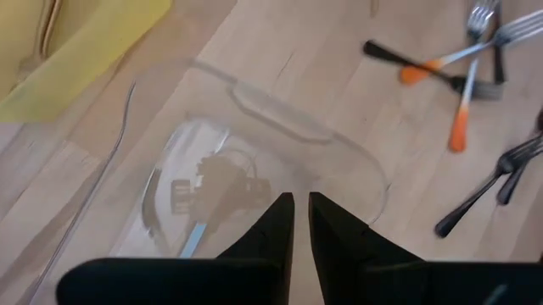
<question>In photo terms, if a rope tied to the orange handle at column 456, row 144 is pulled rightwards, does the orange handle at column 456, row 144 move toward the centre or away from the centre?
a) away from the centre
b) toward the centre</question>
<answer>a) away from the centre</answer>
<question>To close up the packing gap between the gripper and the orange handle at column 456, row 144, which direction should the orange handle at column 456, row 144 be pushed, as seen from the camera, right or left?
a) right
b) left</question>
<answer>b) left</answer>
